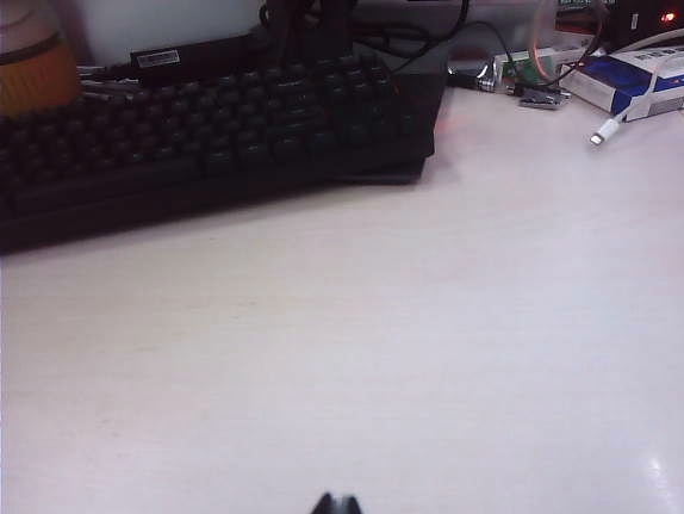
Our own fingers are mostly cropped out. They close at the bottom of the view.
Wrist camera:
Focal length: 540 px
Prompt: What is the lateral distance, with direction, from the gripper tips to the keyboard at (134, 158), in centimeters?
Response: Roughly 16.5 centimeters left.

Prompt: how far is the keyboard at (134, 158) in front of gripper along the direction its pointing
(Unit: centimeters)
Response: 29.3 centimeters forward.

